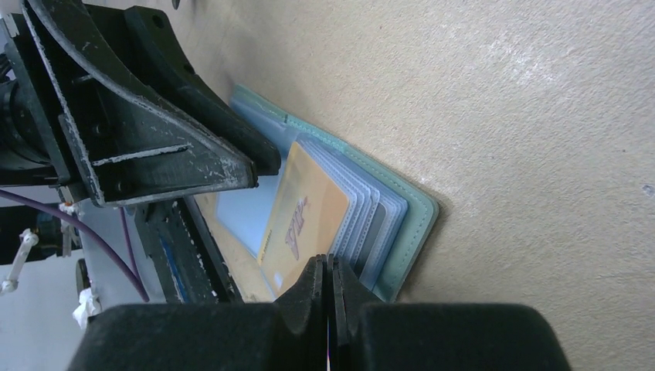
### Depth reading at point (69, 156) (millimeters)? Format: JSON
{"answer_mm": 168}

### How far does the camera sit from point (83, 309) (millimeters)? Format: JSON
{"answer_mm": 709}

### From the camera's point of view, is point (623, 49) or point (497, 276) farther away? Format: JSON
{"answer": "point (497, 276)"}

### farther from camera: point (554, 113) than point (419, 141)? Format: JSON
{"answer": false}

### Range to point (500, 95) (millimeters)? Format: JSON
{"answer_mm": 115}

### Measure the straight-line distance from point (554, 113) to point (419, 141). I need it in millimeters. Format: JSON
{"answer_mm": 49}

